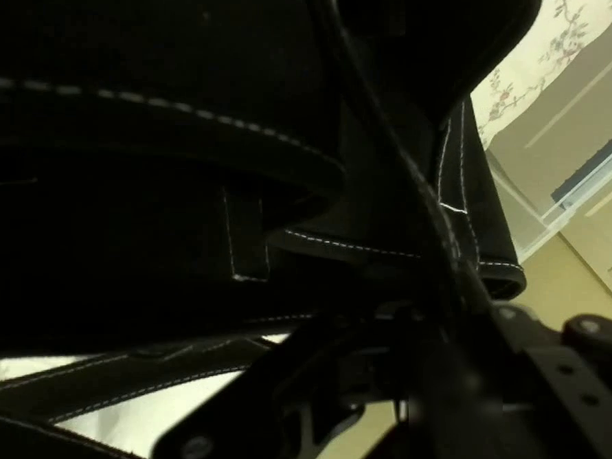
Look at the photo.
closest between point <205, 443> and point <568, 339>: point <205, 443>
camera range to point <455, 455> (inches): 2.8
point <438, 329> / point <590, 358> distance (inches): 1.4
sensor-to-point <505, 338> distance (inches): 4.4
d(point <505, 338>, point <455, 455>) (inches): 1.9
